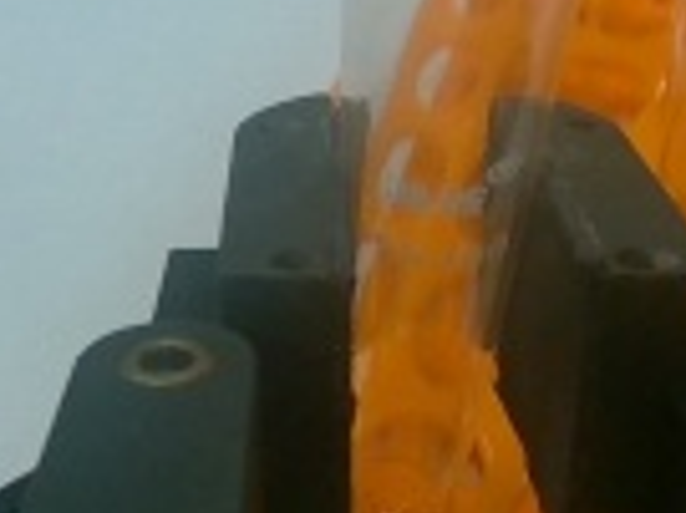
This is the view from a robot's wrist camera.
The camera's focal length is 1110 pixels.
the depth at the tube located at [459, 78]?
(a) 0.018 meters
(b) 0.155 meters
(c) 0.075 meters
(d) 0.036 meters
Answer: c
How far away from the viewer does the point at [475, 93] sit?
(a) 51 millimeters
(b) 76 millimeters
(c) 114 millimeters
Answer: b
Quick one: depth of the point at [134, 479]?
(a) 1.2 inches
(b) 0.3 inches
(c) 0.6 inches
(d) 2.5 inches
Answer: d
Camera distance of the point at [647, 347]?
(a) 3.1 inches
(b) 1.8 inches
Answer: a
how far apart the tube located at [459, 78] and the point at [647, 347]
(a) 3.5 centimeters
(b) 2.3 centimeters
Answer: b
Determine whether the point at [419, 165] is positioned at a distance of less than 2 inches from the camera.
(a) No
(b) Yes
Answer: a
